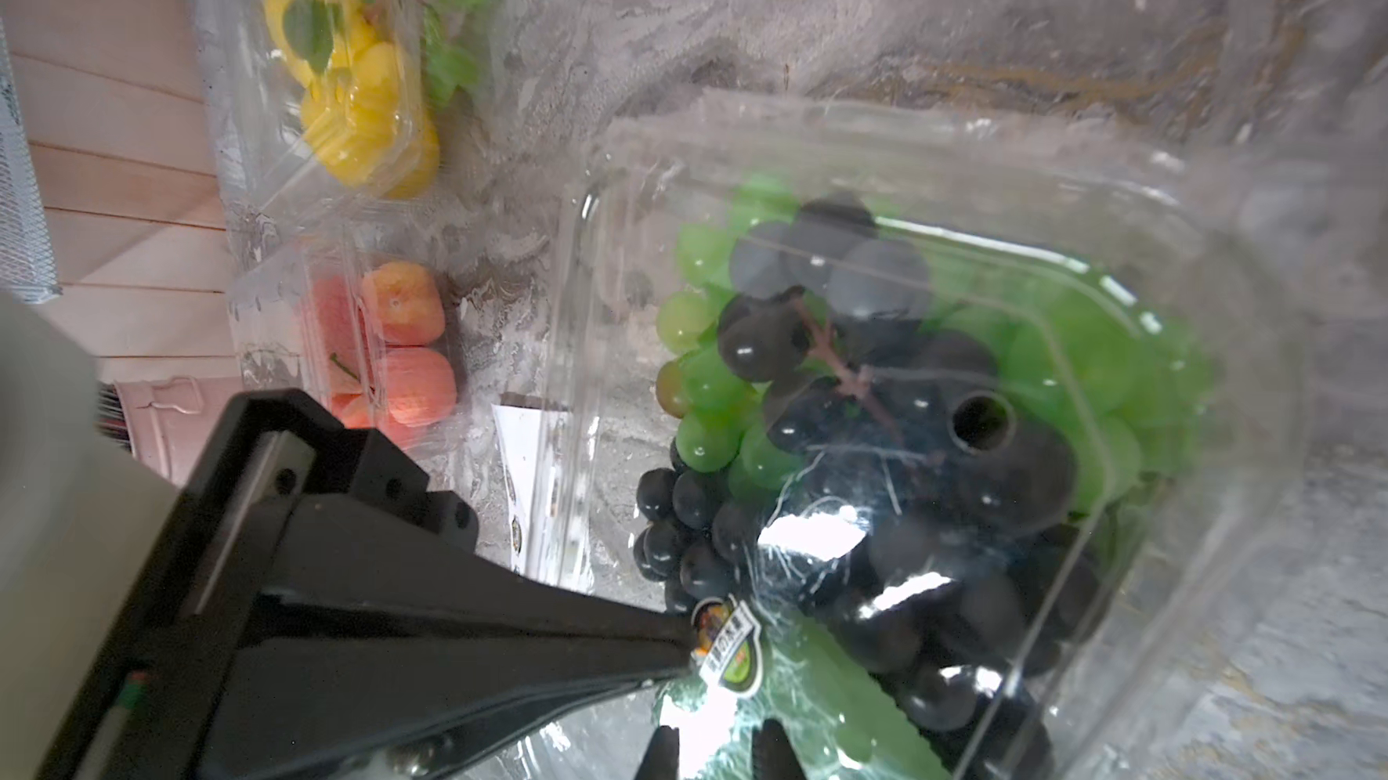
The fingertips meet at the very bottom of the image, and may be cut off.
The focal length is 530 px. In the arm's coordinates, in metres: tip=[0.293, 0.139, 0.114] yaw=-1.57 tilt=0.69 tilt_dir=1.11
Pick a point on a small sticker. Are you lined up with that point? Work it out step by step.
Small sticker: pixel (729, 645)
Going straight down, the gripper lands at: (906, 570)
Error right in the picture ≈ -0.017 m
Error up in the picture ≈ 0.003 m
Picture right, in the arm's axes = (cos(yaw), sin(yaw)) = (cos(-1.57), sin(-1.57)) = (0.001, -1.000)
Picture up, in the arm's axes = (-sin(yaw), cos(yaw)) = (1.000, 0.001)
Move = error right × picture right + error up × picture up = -0.017 × (0.001, -1.000) + 0.003 × (1.000, 0.001) = (0.003, 0.017) m
New position = tip + move = (0.293, 0.139) + (0.003, 0.017) = (0.296, 0.156) m
Distance to move = √(0.003² + 0.017²) = 0.017 m
Lined up (within 0.02 m)? 0.017 < 0.02, so yes
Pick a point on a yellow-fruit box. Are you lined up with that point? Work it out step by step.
Yellow-fruit box: pixel (359, 97)
Going straight down, the gripper lands at: (906, 570)
Error right in the picture ≈ -0.254 m
Error up in the picture ≈ 0.178 m
Picture right, in the arm's axes = (cos(yaw), sin(yaw)) = (cos(-1.57), sin(-1.57)) = (0.001, -1.000)
Picture up, in the arm's axes = (-sin(yaw), cos(yaw)) = (1.000, 0.001)
Move = error right × picture right + error up × picture up = -0.254 × (0.001, -1.000) + 0.178 × (1.000, 0.001) = (0.178, 0.254) m
New position = tip + move = (0.293, 0.139) + (0.178, 0.254) = (0.471, 0.393) m
Distance to move = √(0.178² + 0.254²) = 0.310 m
Lined up (within 0.02 m)? 0.310 ≥ 0.02, so no
